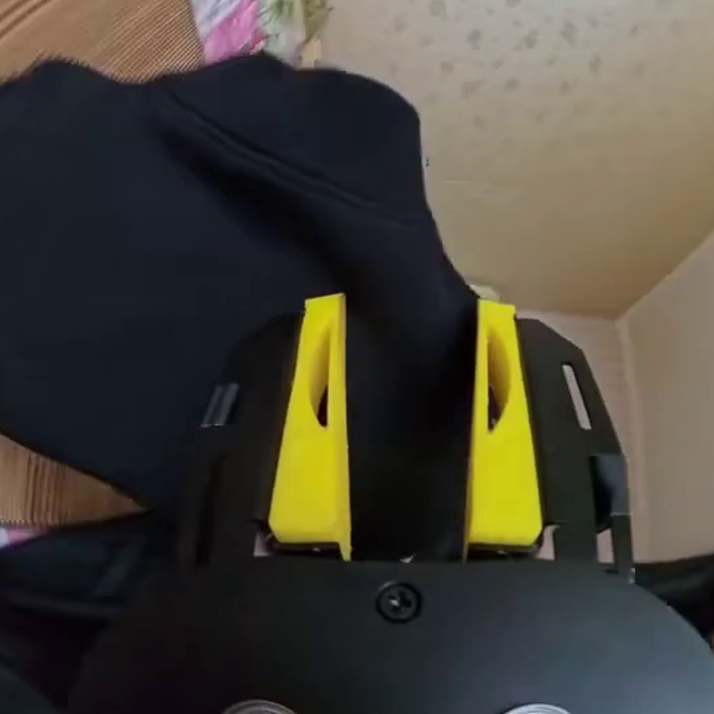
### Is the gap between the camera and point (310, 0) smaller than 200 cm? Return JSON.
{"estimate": true}

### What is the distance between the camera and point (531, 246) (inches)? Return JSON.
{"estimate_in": 87.5}

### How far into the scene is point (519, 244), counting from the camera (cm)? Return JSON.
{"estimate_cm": 223.1}

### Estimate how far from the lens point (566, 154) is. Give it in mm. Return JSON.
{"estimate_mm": 1517}

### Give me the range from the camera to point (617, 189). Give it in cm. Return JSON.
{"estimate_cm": 162.0}

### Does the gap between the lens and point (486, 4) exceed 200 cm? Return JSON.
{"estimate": false}

